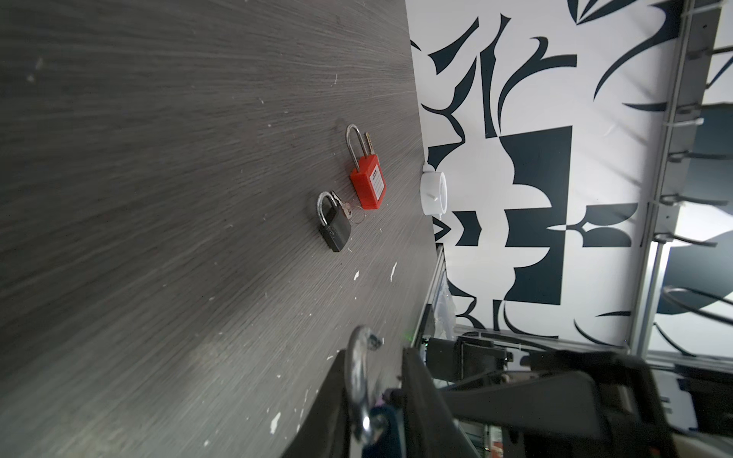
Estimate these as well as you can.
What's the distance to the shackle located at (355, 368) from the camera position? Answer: Approximately 3.0in.
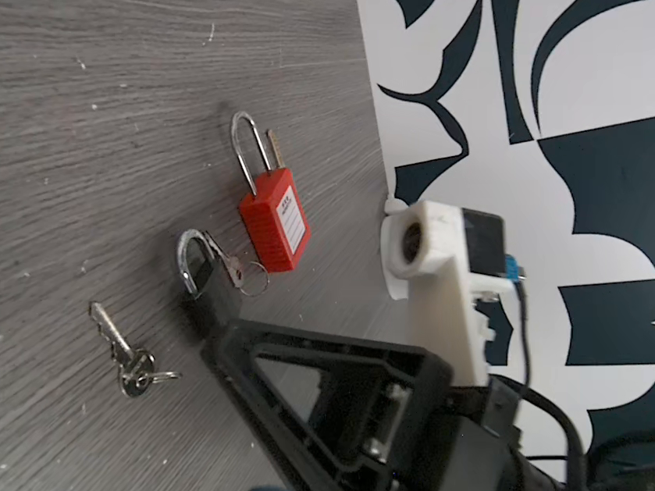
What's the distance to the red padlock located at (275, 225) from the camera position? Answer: Approximately 11.5in.
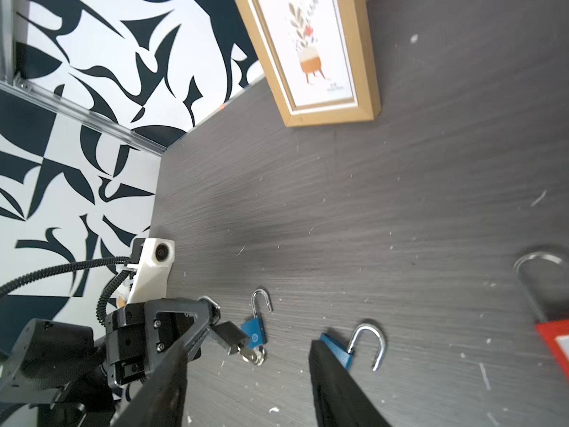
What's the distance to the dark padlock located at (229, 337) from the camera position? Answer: Approximately 8.4in.
